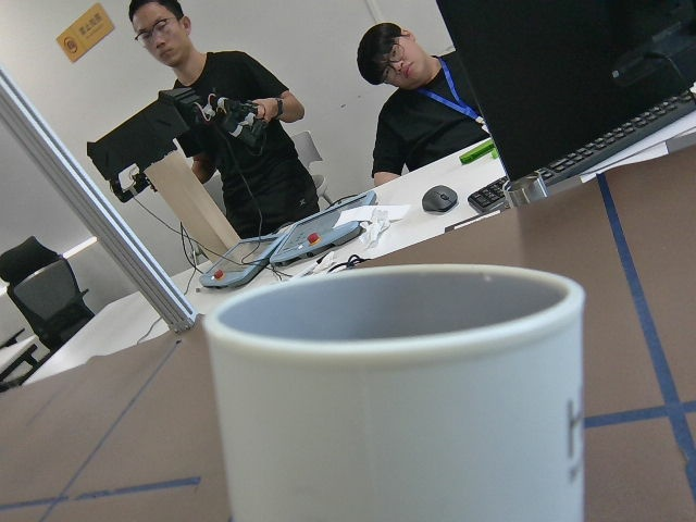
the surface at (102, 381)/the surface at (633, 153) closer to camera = the surface at (633, 153)
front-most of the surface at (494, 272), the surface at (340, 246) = the surface at (494, 272)
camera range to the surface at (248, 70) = 195 cm
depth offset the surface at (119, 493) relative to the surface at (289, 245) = -75 cm
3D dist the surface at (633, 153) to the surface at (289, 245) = 86 cm
